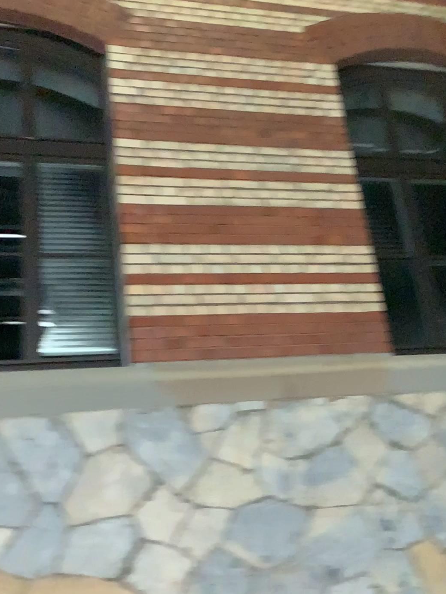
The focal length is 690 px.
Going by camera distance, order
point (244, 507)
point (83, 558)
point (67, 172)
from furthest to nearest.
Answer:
point (67, 172), point (244, 507), point (83, 558)

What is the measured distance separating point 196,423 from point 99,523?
73 centimetres

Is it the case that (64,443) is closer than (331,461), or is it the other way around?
(64,443)

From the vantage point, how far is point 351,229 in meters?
4.73

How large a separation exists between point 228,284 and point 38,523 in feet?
5.89

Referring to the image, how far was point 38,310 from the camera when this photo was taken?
439 cm

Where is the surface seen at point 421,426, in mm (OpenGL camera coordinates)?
(1218, -794, -4146)

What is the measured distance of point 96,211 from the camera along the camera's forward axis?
4744 mm

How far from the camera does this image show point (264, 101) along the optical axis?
503 centimetres

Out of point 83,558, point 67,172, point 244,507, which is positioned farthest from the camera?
point 67,172

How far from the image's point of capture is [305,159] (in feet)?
16.1

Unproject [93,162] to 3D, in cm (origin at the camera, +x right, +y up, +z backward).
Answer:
(-90, 93, -485)

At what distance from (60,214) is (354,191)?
6.65ft

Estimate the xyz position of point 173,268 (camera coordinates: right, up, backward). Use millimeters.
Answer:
(-308, 177, -4358)

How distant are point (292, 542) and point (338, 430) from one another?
2.31 feet

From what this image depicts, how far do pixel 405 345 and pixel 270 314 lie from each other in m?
1.06

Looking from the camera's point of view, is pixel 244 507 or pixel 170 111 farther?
pixel 170 111

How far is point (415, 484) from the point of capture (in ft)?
13.1

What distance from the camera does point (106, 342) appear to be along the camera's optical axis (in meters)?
4.46

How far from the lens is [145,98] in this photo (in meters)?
4.87

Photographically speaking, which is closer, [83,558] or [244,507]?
[83,558]

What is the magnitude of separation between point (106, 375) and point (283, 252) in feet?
4.72

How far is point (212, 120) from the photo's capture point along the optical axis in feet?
16.0
